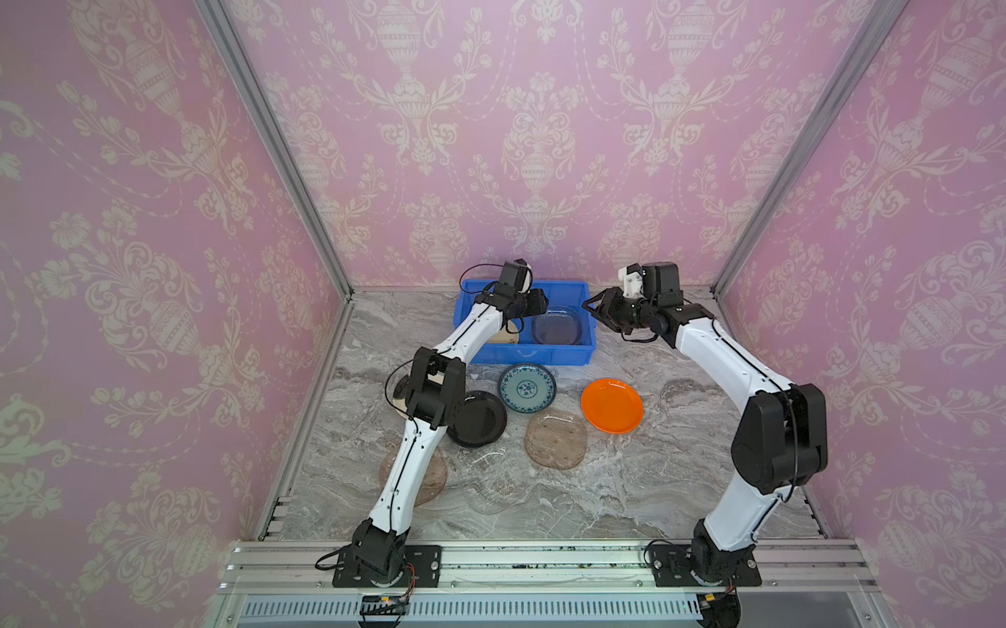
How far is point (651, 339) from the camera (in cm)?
75.2
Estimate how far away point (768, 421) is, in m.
0.472
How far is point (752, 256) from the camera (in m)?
1.124
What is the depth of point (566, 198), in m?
1.024
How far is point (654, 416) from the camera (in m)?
0.958
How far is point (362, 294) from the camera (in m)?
1.241
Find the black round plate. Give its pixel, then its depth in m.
(466, 423), 0.937 m
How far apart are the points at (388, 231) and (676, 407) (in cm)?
91.0
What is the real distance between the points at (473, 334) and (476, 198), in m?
0.452
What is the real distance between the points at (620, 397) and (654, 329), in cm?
33.4
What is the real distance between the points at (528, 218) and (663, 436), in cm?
65.9
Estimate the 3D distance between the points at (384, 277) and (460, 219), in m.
0.349
